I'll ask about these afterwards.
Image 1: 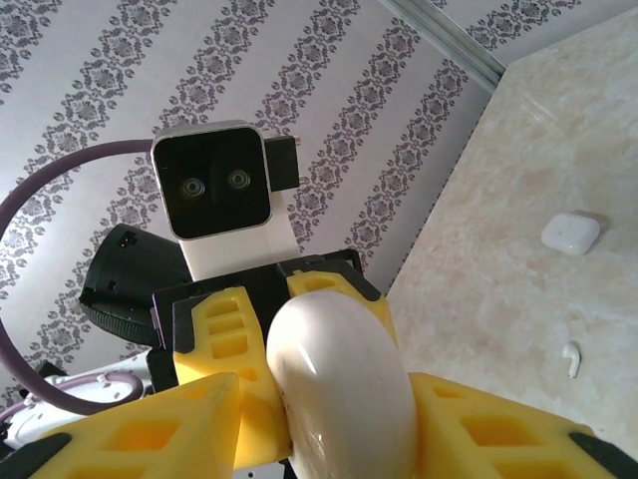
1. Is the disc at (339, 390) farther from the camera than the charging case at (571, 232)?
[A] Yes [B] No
[B] No
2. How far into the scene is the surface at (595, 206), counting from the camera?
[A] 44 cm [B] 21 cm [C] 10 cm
[A] 44 cm
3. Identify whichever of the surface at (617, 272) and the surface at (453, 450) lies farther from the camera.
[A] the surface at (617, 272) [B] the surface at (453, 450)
[A] the surface at (617, 272)
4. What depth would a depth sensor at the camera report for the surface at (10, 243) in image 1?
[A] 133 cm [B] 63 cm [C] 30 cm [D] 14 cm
[B] 63 cm
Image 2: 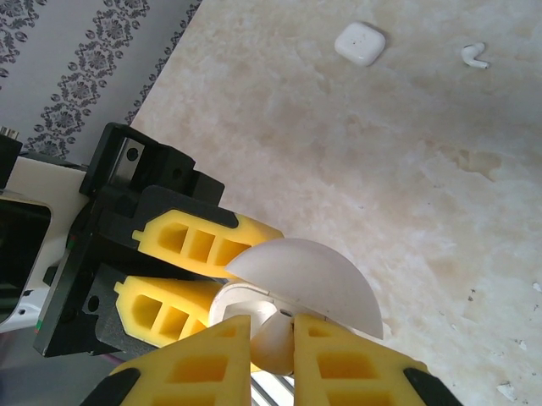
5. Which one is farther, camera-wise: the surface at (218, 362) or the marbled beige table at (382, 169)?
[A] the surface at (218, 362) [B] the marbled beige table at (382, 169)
[B] the marbled beige table at (382, 169)
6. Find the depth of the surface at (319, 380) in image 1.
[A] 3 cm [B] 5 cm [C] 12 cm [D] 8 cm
[D] 8 cm
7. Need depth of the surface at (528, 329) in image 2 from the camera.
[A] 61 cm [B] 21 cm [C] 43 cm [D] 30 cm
[D] 30 cm
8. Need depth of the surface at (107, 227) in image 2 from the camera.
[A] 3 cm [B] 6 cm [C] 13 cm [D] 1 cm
[C] 13 cm
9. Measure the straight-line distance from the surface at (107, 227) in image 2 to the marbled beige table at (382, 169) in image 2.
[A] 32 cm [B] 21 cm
[A] 32 cm
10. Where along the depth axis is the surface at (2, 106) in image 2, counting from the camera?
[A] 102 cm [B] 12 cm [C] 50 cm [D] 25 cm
[C] 50 cm
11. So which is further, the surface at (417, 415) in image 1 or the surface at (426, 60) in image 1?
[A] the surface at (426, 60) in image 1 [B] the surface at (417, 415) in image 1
[A] the surface at (426, 60) in image 1
